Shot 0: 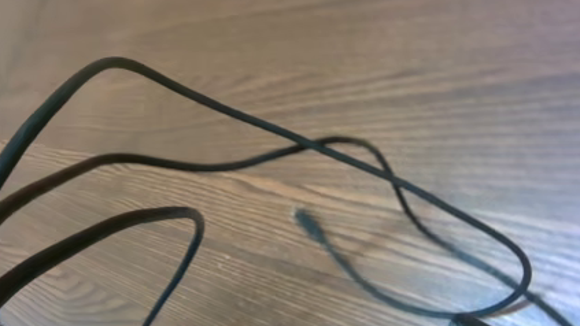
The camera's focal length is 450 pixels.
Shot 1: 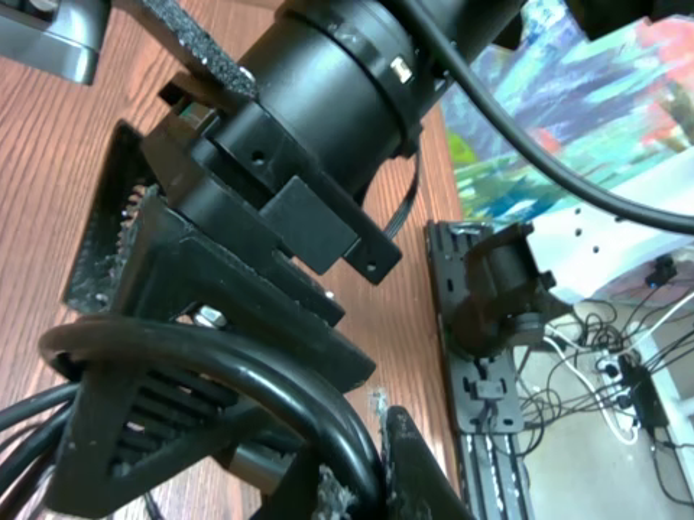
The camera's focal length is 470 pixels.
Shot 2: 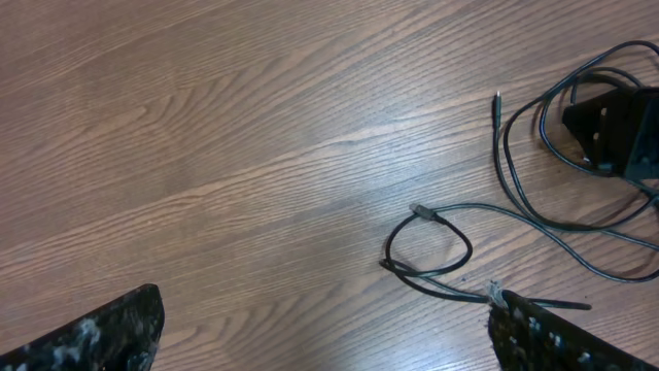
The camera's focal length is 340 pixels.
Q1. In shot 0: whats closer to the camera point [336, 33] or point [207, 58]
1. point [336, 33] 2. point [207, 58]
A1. 1. point [336, 33]

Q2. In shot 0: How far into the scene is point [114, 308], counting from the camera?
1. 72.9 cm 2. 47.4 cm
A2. 2. 47.4 cm

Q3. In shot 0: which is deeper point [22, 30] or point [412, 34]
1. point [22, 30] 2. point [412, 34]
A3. 1. point [22, 30]

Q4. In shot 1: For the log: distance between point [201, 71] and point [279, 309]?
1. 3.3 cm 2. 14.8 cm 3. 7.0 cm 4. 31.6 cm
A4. 3. 7.0 cm

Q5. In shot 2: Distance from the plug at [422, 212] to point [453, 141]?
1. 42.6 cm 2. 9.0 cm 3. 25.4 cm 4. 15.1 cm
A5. 2. 9.0 cm

